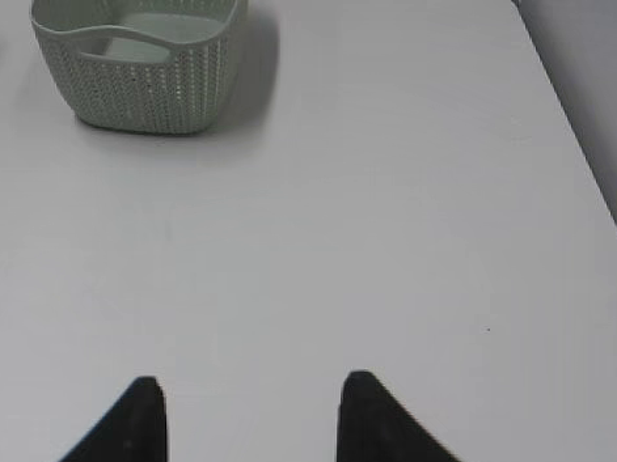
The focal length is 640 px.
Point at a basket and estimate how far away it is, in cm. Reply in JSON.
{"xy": [144, 66], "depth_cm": 44.9}
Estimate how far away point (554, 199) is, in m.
0.479
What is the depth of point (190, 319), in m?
0.404
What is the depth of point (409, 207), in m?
0.470
